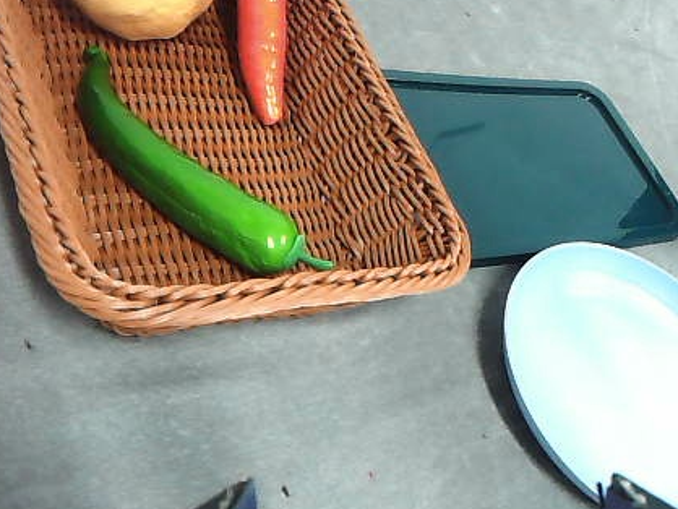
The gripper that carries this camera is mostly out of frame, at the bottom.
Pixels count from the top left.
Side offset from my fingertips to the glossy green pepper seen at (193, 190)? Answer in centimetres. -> left 11
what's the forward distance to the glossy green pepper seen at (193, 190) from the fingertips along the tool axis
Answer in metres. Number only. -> 0.23
